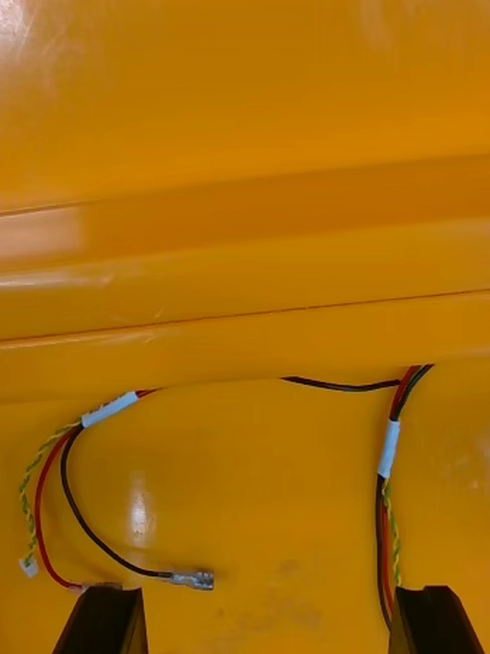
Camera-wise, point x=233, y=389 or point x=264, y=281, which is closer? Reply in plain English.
Point x=264, y=281, by the look of it.
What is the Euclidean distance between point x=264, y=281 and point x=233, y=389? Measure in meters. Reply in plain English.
The distance is about 0.085 m.
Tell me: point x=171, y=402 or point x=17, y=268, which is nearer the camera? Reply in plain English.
Point x=17, y=268 is closest.
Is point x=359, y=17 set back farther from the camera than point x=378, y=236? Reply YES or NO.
YES
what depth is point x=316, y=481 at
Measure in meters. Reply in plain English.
0.203 m, roughly.
